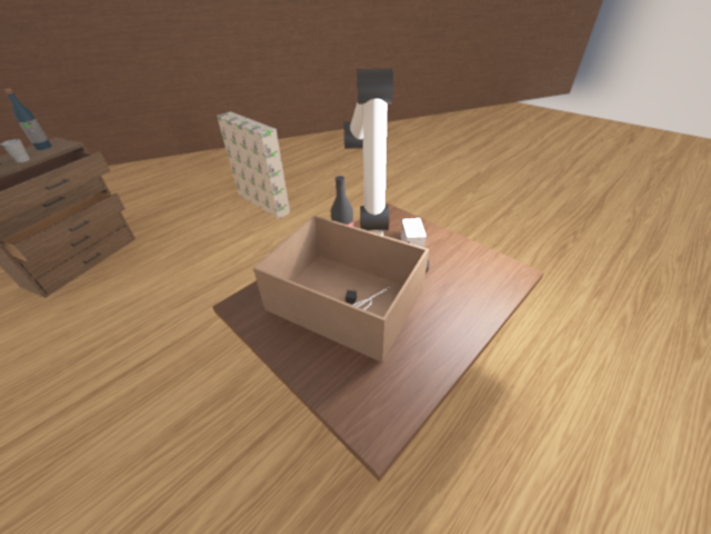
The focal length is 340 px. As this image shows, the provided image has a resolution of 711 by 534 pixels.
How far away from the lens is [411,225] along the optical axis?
123.2 cm

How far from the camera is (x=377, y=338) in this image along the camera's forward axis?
0.845m

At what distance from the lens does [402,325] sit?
0.983 meters

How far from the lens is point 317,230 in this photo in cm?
116.2

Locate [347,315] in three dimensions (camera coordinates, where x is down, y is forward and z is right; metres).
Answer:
(0.121, 0.849, -0.021)

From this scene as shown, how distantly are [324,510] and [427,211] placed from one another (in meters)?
2.020

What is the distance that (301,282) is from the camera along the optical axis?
44.67 inches

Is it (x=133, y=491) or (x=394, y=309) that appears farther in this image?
(x=133, y=491)

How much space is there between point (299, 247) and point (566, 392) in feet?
4.308

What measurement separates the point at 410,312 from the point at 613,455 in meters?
1.031

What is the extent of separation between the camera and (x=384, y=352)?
34.89 inches

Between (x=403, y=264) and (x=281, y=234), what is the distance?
5.080 feet

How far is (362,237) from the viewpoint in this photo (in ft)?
3.531

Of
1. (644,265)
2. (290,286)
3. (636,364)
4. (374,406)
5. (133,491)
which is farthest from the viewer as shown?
(644,265)

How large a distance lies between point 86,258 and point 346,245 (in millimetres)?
1937

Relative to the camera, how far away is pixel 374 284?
1119 millimetres

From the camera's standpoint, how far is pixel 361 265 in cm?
115.5

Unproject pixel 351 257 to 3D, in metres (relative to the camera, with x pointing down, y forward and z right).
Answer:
(-0.032, 1.157, -0.013)

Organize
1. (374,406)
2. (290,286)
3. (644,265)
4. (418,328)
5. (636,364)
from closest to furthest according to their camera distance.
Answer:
(374,406), (290,286), (418,328), (636,364), (644,265)

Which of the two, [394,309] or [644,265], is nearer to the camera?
[394,309]

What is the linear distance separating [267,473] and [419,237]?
1.033 m

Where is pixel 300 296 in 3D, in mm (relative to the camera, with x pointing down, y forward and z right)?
(78, 904, -146)
